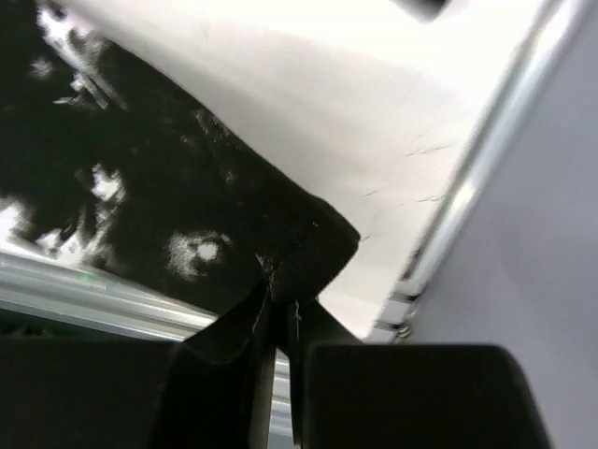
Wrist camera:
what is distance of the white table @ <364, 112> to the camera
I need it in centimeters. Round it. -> 20 cm.
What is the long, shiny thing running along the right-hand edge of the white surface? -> It is a metal rail.
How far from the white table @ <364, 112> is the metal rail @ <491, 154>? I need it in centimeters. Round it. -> 8 cm.
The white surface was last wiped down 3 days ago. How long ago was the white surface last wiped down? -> 3 days ago
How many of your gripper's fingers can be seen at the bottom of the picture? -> Two fingers
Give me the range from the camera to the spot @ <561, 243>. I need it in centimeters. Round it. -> 18 cm.
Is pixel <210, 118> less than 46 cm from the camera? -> Yes.
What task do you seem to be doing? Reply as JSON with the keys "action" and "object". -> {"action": "grasping", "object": "dark cloth with a white pattern"}
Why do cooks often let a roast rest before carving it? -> Resting helps the meat keep more of its juices when it is cut.
